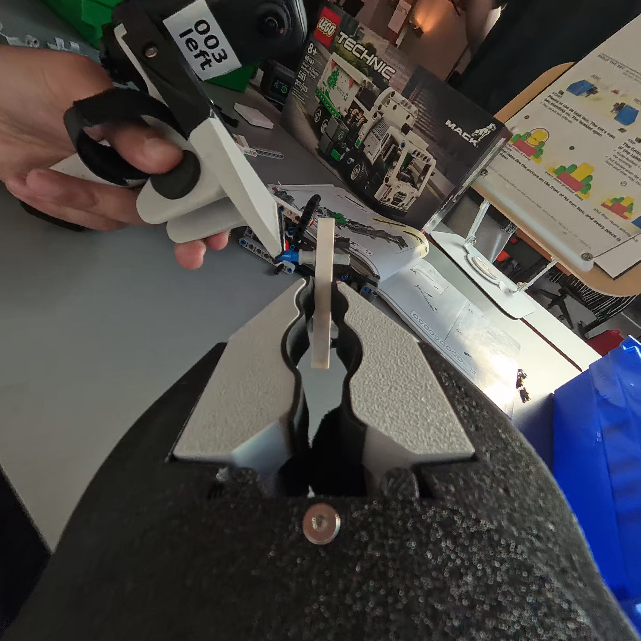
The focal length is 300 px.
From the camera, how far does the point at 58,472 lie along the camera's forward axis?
123mm

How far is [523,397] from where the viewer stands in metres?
0.340

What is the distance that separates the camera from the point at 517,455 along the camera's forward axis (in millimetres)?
63

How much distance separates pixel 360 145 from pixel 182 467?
53.9cm

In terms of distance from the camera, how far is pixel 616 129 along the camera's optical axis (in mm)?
418

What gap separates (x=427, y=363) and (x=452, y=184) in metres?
0.427

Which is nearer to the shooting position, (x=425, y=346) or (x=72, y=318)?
(x=425, y=346)

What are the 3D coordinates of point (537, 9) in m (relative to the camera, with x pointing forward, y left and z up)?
(0.716, -0.532, 0.765)

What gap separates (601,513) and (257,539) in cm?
26.8

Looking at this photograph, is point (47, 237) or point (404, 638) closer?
point (404, 638)

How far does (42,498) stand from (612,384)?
43.3cm

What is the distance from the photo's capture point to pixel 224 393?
7.9cm

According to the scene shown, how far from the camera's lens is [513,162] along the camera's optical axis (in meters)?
0.460

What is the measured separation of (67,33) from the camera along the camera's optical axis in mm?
382

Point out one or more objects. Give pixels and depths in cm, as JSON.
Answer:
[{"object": "flat white beam", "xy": [323, 307], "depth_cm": 13.7}, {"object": "light grey connector", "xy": [307, 256], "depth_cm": 14.0}, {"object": "set box", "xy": [386, 128], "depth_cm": 45.5}, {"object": "instruction board", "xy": [607, 152], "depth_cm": 41.7}]

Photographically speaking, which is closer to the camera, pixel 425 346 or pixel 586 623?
pixel 586 623

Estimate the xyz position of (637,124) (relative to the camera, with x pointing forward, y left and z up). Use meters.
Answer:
(0.410, -0.446, 0.277)

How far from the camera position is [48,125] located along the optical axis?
0.155 meters
